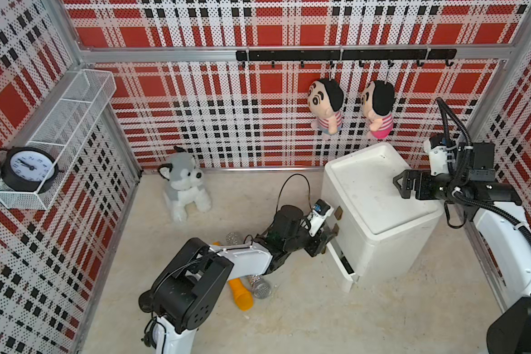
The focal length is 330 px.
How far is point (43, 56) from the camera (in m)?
0.803
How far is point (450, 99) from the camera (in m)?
1.057
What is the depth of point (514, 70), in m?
0.935
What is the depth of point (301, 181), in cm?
81.2
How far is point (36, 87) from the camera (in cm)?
77.6
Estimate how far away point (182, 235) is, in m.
1.077
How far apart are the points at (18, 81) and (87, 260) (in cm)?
50.0
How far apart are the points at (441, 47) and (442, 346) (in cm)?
78.9
